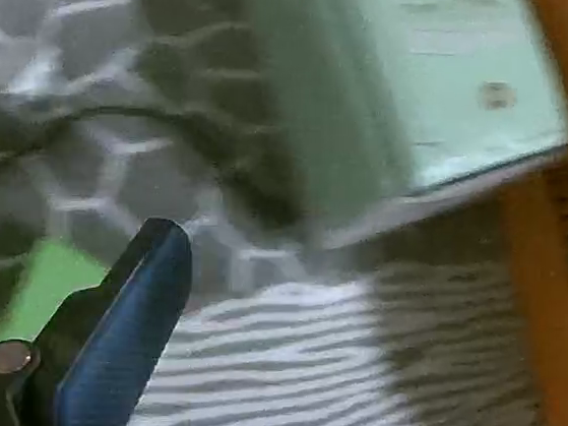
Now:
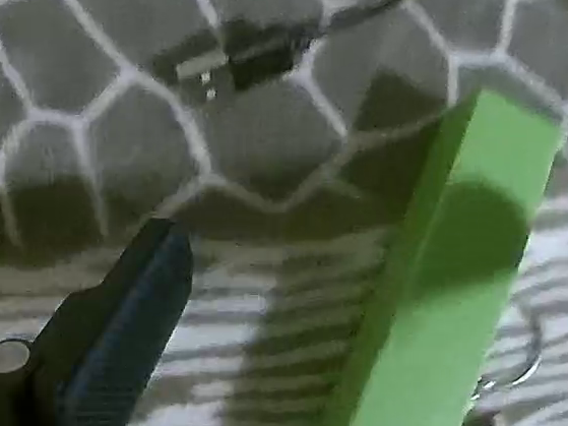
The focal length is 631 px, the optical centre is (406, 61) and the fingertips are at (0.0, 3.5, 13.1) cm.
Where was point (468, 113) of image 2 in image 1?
[39, 253]
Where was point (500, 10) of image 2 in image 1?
[105, 163]
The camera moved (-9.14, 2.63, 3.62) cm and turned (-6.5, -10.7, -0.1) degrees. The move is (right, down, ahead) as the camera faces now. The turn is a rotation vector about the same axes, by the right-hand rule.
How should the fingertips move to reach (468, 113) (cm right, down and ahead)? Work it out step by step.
In image 1: (39, 253)
Lens distortion: too large to triangulate
Depth ≈ 14.1 cm
Right of the camera = (x - centre x) · depth / focal length = (468 - 406) · 14.1 / 631 = 1.4 cm
Down from the camera = (y - centre y) · depth / focal length = (113 - 61) · 14.1 / 631 = 1.2 cm
From the fingertips = (right, down, depth) - fingertips = (1.4, 1.2, 14.1) - (0.0, 3.5, 13.1) = (1.4, -2.3, 1.0) cm
Between the fingers? no
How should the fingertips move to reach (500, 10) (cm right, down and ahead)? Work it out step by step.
In image 1: (105, 163)
Lens distortion: too large to triangulate
Depth ≈ 18.0 cm
Right of the camera = (x - centre x) · depth / focal length = (500 - 406) · 18.0 / 631 = 2.7 cm
Down from the camera = (y - centre y) · depth / focal length = (10 - 61) · 18.0 / 631 = -1.5 cm
From the fingertips = (right, down, depth) - fingertips = (2.7, -1.5, 18.0) - (0.0, 3.5, 13.1) = (2.7, -5.0, 4.9) cm
Between the fingers? no
